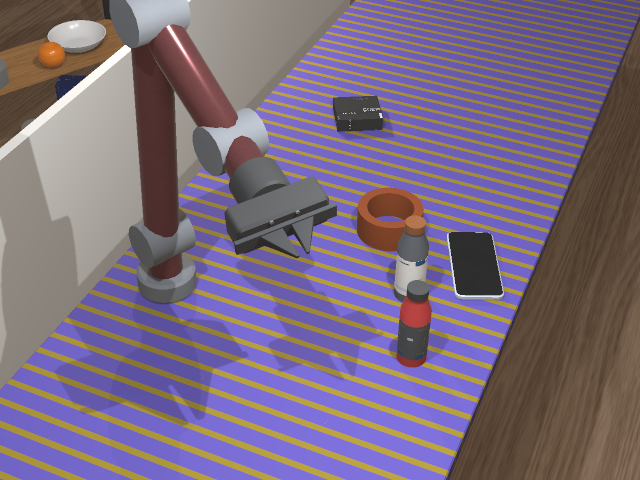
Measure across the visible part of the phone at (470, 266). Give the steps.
True size: about 7.6 cm
Edges: (451, 269), (497, 262)
Size in the image = sqrt((497 - 451)^2 + (269 - 262)^2) = 47 px
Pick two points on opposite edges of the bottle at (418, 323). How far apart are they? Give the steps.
True size: about 4.2 cm
Edges: (399, 322), (429, 325)
Size in the image = sqrt((429 - 399)^2 + (325 - 322)^2) = 30 px
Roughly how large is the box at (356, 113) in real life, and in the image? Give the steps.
True size: about 8.8 cm
Edges: (334, 114), (381, 112)
Size in the image = sqrt((381 - 334)^2 + (114 - 112)^2) = 47 px
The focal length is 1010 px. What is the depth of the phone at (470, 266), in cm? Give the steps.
Depth = focal length * true size / size in the image = 1010 * 7.6 / 47 = 163.3 cm
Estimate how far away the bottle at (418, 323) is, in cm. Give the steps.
Depth = focal length * true size / size in the image = 1010 * 4.2 / 30 = 141.4 cm
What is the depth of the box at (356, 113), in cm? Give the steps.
Depth = focal length * true size / size in the image = 1010 * 8.8 / 47 = 189.1 cm
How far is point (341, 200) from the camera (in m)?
1.718
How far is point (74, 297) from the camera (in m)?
1.841
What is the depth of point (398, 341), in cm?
141.2
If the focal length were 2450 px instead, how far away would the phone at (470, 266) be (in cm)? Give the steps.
Depth = focal length * true size / size in the image = 2450 * 7.6 / 47 = 396.2 cm
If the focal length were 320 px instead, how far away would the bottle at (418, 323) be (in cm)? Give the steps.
Depth = focal length * true size / size in the image = 320 * 4.2 / 30 = 44.8 cm
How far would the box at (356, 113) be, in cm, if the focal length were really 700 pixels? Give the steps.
Depth = focal length * true size / size in the image = 700 * 8.8 / 47 = 131.1 cm
